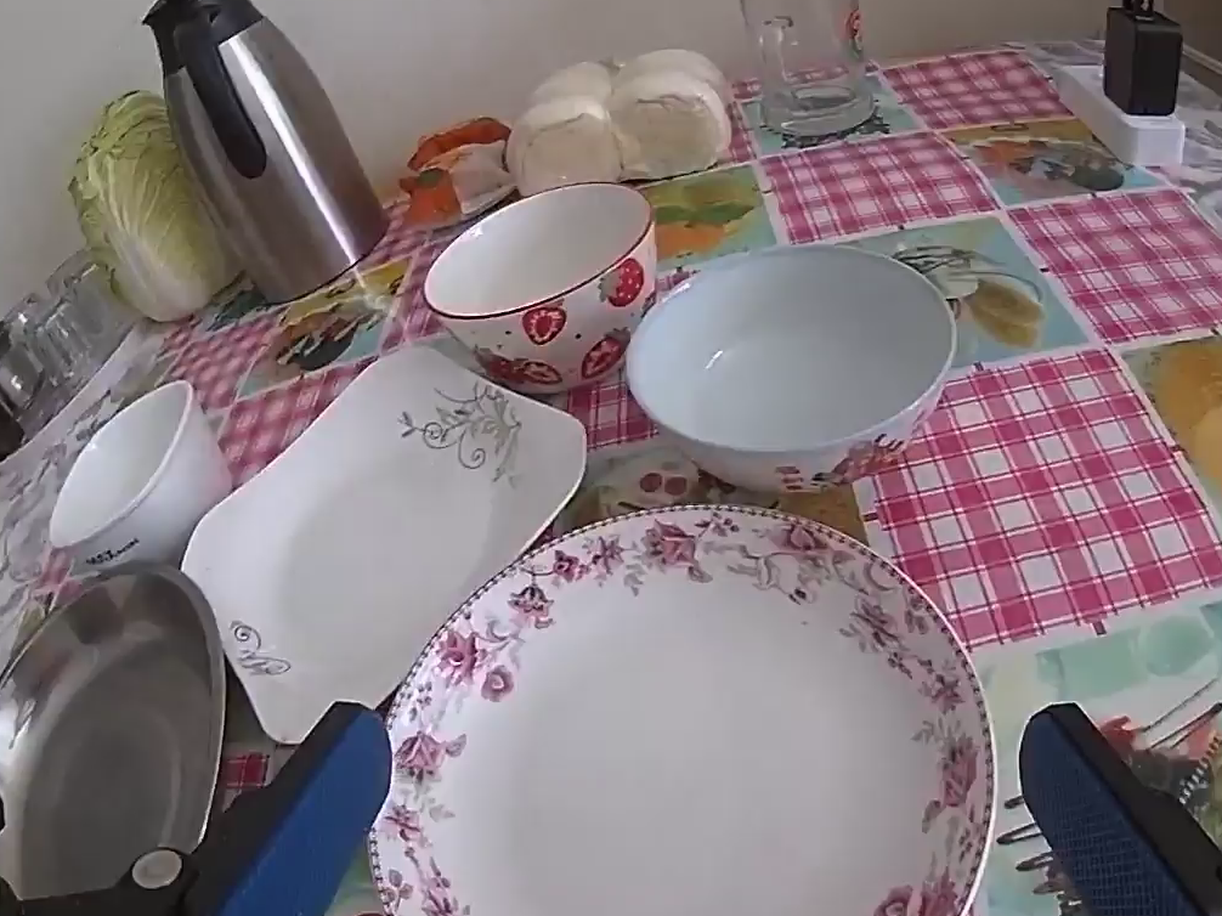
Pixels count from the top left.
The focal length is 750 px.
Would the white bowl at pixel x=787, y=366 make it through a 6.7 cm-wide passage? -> No
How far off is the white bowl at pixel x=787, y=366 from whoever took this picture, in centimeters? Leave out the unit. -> 28.4
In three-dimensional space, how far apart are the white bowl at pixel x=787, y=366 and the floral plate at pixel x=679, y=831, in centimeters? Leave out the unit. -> 17.4
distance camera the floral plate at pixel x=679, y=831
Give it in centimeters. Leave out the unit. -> 19.9
